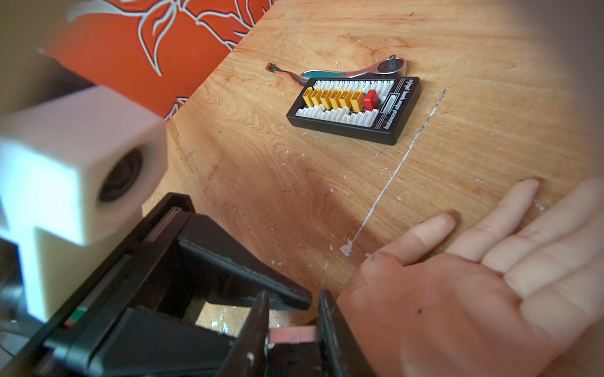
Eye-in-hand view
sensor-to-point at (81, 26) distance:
43.4 centimetres
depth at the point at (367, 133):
21.4 centimetres
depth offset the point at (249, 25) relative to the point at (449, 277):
48.3 centimetres
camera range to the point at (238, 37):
60.6 centimetres
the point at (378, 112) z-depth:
21.5 centimetres
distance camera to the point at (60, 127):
6.4 centimetres
